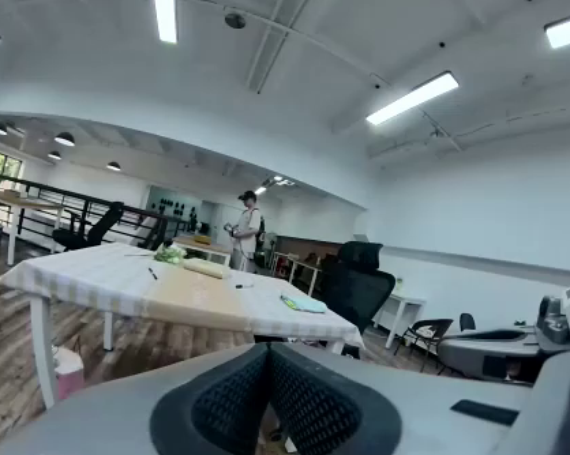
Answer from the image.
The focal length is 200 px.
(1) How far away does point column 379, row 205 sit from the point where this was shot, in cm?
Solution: 417.6 cm.
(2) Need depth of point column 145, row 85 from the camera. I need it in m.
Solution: 2.673 m.
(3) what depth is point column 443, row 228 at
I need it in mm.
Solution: 2792 mm.
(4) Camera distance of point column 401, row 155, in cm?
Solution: 380.6 cm.
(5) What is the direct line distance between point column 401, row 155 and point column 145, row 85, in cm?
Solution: 486.5 cm.
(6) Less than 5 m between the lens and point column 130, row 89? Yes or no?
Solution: Yes.
